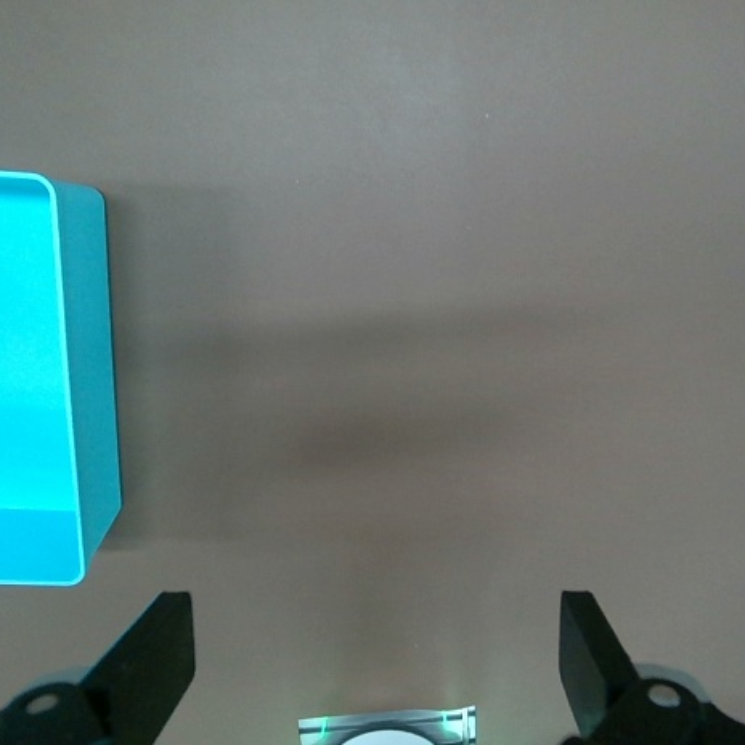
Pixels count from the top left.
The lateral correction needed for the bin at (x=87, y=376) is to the left.
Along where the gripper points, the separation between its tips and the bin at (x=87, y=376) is 322 mm.
